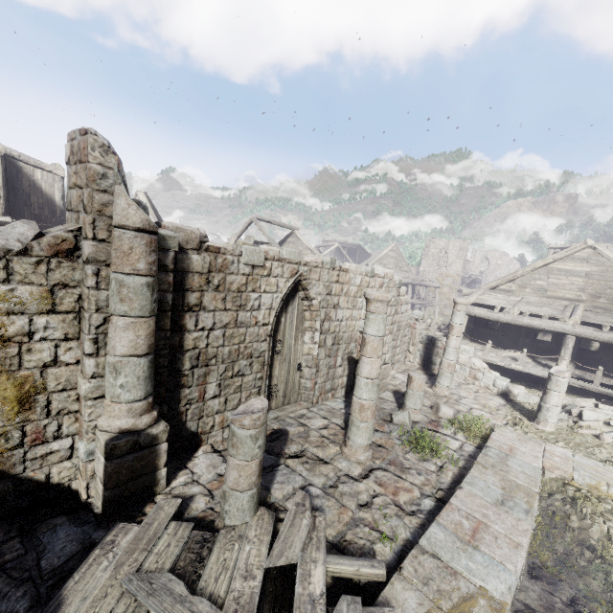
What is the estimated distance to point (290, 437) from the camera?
7.90 m

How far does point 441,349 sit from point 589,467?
762 cm

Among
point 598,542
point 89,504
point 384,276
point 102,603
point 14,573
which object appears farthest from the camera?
point 384,276

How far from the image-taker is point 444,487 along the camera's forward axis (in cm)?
667

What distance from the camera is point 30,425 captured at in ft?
15.2

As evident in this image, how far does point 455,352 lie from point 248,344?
8914 millimetres

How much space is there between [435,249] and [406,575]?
161 feet

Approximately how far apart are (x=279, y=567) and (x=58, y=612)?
247 cm

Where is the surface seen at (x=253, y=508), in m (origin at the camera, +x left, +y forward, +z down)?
(0.82, 4.74, 3.12)

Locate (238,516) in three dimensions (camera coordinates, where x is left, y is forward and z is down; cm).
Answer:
(102, 463, 318)

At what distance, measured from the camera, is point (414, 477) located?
6.86m

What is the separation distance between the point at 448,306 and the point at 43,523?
162 feet

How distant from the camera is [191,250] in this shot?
19.5 ft

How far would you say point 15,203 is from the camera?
13820mm

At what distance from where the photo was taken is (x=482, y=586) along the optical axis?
14.1 ft

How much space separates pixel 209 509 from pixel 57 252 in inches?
190

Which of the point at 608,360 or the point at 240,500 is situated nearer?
the point at 240,500

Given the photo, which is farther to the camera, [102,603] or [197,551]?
[197,551]

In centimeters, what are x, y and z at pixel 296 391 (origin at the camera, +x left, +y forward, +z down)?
(32, 964, 267)

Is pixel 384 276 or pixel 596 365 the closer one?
pixel 384 276

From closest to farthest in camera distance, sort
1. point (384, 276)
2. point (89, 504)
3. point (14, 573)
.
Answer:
point (14, 573) → point (89, 504) → point (384, 276)

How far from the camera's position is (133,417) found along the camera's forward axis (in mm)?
5105

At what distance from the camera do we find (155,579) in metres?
3.71
